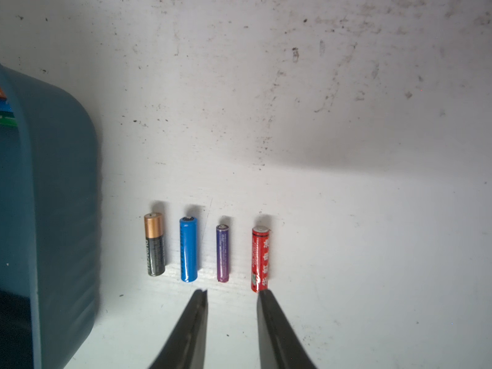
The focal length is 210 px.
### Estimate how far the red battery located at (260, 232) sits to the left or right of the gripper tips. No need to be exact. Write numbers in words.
right: twenty-four millimetres

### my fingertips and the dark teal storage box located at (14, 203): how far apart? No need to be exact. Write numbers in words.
two hundred seventeen millimetres

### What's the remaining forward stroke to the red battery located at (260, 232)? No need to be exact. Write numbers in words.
sixty millimetres

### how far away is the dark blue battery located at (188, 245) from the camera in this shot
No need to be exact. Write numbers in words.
one hundred sixty-three millimetres

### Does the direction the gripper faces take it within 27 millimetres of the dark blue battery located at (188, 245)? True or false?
false

